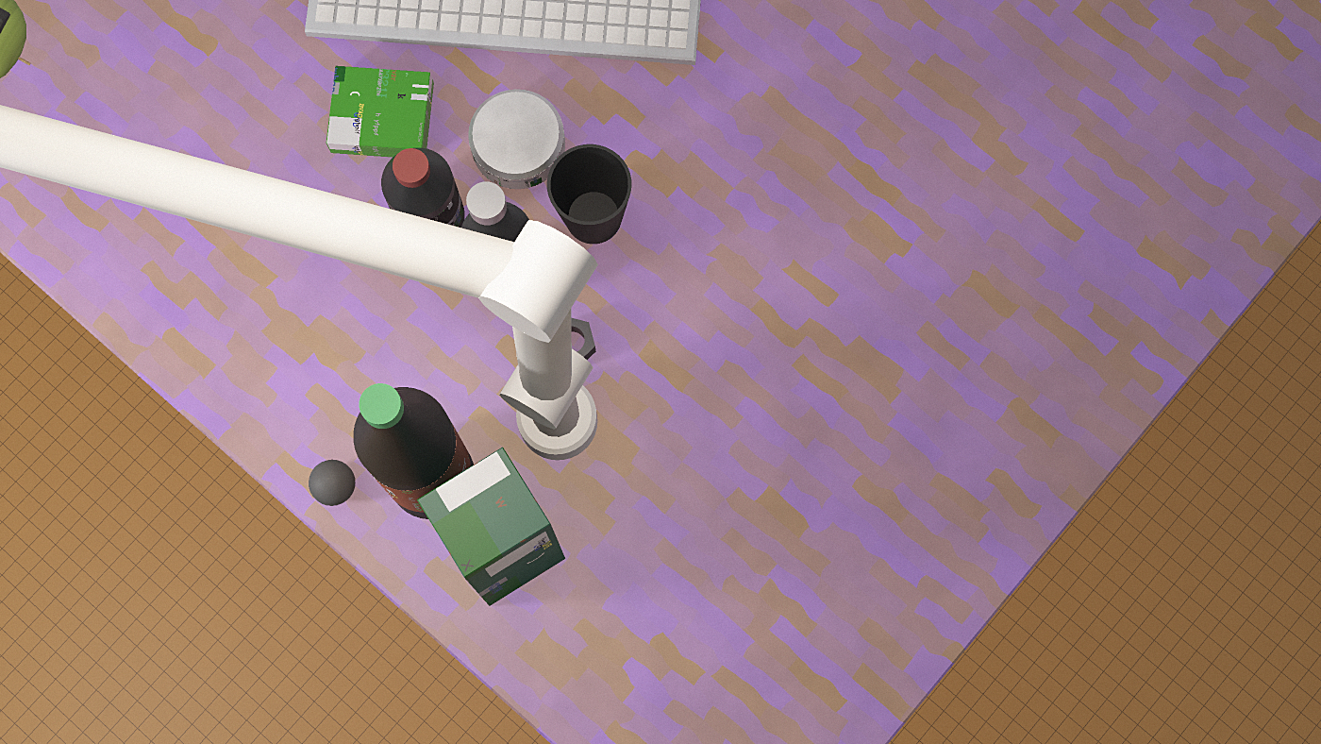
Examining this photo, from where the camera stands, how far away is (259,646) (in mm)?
2284

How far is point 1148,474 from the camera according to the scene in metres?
2.323

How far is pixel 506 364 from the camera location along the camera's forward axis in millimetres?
1693

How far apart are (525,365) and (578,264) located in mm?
215

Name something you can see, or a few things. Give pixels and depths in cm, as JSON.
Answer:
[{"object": "box", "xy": [378, 110], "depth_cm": 171.8}, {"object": "bottle", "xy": [423, 186], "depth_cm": 160.6}]

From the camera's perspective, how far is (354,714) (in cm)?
226.6

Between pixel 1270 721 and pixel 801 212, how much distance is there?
96.9cm

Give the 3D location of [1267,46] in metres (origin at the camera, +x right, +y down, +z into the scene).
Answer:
(0.555, -0.297, 1.755)

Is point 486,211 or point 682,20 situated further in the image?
point 682,20

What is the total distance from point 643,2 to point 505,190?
8.45 inches

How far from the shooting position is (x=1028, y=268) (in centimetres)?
171.0

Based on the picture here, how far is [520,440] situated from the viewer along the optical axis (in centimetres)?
167.8

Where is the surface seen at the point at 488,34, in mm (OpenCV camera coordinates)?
(-157, -307, 1748)

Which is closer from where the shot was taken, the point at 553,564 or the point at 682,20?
the point at 553,564

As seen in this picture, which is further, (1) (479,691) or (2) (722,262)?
(1) (479,691)

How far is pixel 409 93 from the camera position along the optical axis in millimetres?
1722

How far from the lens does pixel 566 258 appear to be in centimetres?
118.2

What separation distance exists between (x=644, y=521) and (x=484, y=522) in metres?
0.237
